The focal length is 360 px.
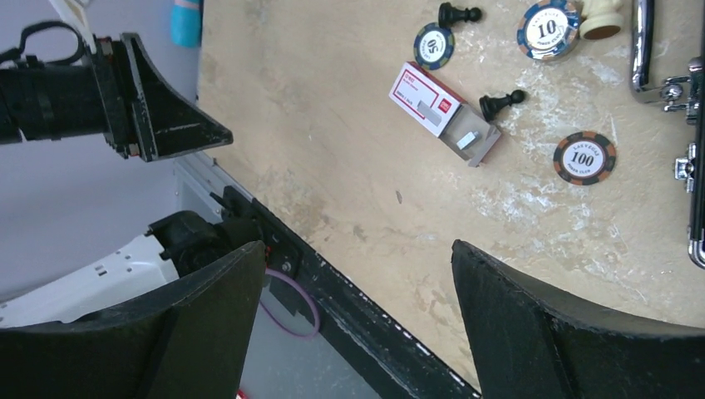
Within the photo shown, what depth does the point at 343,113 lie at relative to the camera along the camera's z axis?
410 millimetres

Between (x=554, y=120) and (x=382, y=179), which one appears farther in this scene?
(x=382, y=179)

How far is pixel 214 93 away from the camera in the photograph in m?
0.582

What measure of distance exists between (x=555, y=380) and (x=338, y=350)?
45.8 cm

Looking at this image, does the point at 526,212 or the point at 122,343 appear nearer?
the point at 122,343

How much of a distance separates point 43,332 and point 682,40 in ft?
1.033

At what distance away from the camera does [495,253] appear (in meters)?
0.327

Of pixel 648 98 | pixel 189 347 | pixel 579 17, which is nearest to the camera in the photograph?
pixel 189 347

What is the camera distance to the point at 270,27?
18.15 inches

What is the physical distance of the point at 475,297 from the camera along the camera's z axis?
0.397 feet

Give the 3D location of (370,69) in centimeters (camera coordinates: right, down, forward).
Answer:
(1.2, -14.0, 37.4)

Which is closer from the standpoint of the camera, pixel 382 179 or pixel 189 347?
pixel 189 347

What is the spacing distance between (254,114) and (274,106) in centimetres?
4.9

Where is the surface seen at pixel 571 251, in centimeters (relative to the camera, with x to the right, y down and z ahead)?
(16.8, 3.7, 28.4)

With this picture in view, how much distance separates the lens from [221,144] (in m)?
0.352

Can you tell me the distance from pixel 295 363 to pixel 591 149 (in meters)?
0.514

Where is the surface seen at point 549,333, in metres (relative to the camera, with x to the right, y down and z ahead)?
(0.039, 0.027, 0.074)

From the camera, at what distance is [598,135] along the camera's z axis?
0.254m

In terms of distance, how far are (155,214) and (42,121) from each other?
1.724ft

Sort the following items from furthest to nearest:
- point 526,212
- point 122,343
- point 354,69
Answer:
1. point 354,69
2. point 526,212
3. point 122,343

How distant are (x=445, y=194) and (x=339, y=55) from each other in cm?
19.3

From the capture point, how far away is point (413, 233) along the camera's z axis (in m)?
0.383

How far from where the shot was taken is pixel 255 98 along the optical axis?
1.689ft
